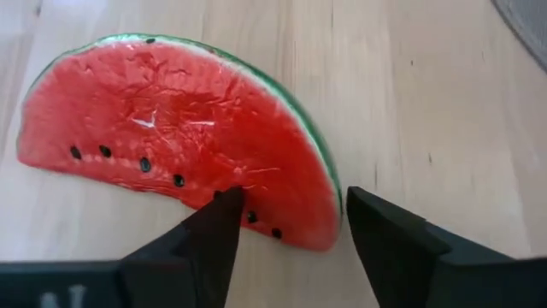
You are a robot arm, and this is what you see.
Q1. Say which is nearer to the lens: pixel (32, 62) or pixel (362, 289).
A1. That's pixel (362, 289).

